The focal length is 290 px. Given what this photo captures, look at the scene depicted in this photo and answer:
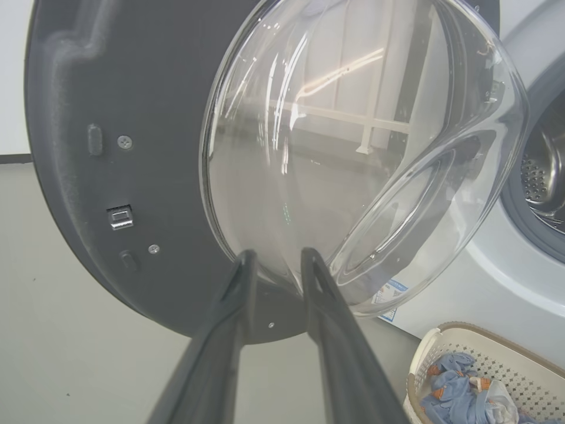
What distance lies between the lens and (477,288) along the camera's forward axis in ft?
1.520

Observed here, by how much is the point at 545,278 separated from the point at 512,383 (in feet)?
0.632

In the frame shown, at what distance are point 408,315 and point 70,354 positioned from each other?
25.04 inches

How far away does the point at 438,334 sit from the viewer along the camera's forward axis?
1.557 ft

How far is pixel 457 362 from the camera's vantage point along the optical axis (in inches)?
18.98

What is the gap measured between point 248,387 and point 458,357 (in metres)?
0.365

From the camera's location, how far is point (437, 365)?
494 mm

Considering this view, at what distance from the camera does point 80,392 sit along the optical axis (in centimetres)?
47.0

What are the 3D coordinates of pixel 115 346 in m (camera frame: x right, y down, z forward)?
(-0.313, 0.252, 0.541)

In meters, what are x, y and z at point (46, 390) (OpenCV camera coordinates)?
(-0.387, 0.292, 0.463)

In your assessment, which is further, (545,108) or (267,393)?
(267,393)

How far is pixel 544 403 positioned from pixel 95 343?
771 mm

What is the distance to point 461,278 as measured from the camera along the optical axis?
0.472 metres

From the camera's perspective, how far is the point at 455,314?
507 mm

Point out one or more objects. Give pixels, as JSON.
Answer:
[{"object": "door", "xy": [86, 146]}]

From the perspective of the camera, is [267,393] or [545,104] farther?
[267,393]

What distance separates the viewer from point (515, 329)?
0.452 meters

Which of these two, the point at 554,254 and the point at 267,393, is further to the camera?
the point at 267,393
